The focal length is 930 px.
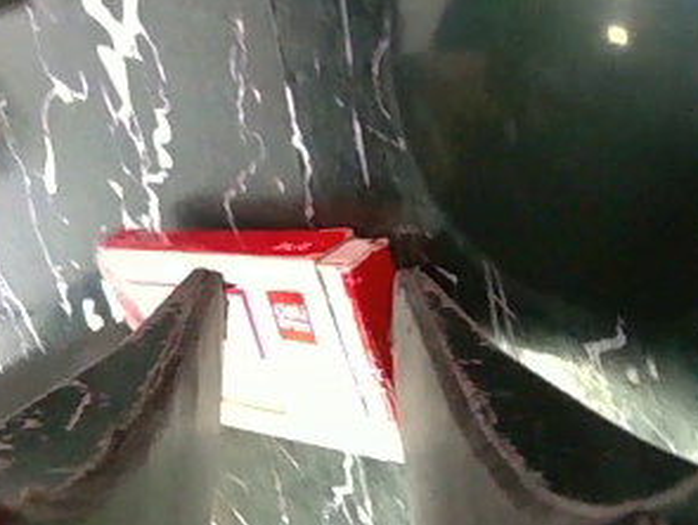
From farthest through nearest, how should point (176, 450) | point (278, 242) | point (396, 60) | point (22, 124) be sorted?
1. point (22, 124)
2. point (278, 242)
3. point (396, 60)
4. point (176, 450)

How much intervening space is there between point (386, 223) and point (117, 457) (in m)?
0.079

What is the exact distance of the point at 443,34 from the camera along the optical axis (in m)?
0.123

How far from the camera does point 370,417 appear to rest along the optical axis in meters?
0.163

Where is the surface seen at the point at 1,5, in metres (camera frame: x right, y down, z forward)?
(-0.068, -0.050, 0.175)

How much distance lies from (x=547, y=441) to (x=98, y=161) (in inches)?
6.15

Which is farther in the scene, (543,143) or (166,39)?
(166,39)

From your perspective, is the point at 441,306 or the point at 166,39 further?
the point at 166,39

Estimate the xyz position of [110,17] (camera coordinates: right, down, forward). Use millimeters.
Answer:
(-48, -49, 180)

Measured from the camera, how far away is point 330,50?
0.460ft

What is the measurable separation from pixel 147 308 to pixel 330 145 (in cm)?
6.1

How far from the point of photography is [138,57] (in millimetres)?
180

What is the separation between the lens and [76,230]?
0.239 m

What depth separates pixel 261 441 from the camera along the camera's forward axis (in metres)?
0.218

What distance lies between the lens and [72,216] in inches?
9.36

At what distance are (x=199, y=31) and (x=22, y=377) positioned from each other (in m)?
0.196

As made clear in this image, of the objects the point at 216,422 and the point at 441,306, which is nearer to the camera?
the point at 441,306

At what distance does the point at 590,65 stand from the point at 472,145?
0.024 metres

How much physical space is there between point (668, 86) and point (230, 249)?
0.086 metres

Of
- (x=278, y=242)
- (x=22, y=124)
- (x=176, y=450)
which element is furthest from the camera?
(x=22, y=124)

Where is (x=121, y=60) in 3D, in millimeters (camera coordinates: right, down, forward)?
(-46, -41, 185)

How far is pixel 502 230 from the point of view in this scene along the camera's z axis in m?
0.133

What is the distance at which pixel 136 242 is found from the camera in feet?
0.616
